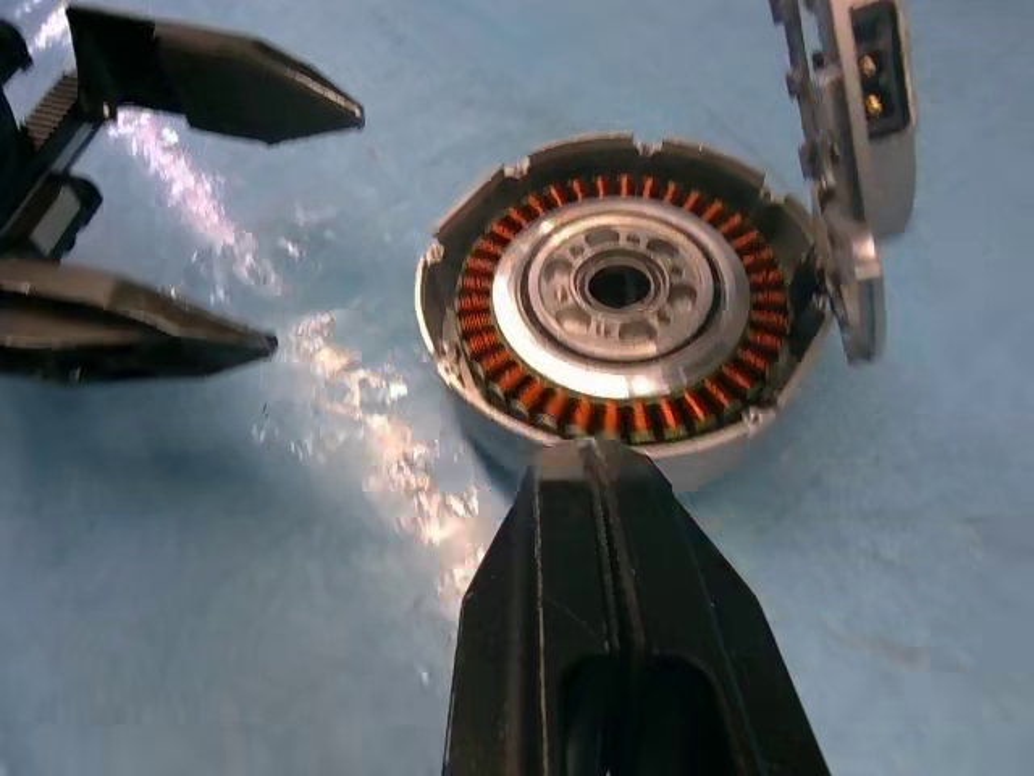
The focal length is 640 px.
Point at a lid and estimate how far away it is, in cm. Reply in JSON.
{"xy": [852, 84], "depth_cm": 9.9}
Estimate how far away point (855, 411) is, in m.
0.170
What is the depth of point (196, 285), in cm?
21.4
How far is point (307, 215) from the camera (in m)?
0.227
